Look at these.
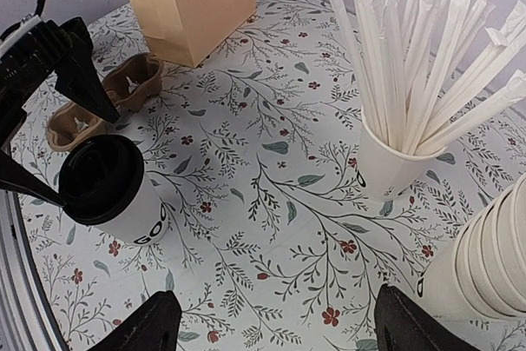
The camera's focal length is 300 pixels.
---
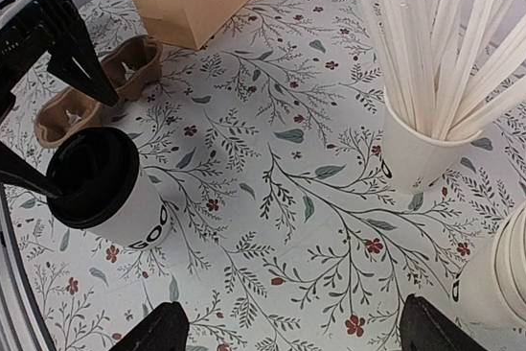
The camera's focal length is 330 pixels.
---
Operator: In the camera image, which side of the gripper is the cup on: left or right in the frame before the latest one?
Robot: left
